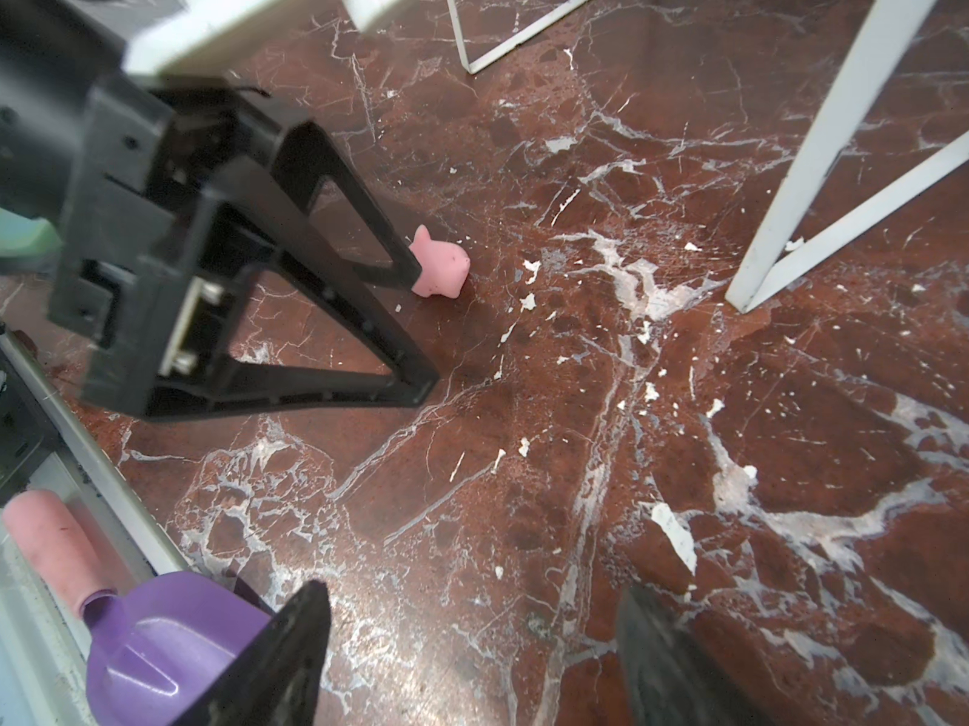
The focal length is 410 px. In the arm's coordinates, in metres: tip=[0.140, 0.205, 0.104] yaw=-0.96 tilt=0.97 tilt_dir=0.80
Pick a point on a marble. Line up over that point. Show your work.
Marble: at (840, 430)
Going straight down, the gripper lands at: (522, 596)
Offset right in the picture: about 0.143 m
Offset up in the picture: about 0.060 m
Picture right, in the arm's axes = (cos(yaw), sin(yaw)) = (cos(-0.96), sin(-0.96)) = (0.574, -0.819)
Picture up, in the arm's axes = (-sin(yaw), cos(yaw)) = (0.819, 0.574)
Move = offset right * picture right + offset up * picture up = 0.143 * (0.574, -0.819) + 0.060 * (0.819, 0.574) = (0.131, -0.083) m
Goal = tip + move = (0.140, 0.205) + (0.131, -0.083) = (0.271, 0.122) m
Length of the move = sqrt(0.131^2 + (-0.083)^2) = 0.155 m
Lined up before the move (within 0.02 m)? 0.155 >= 0.02, so no
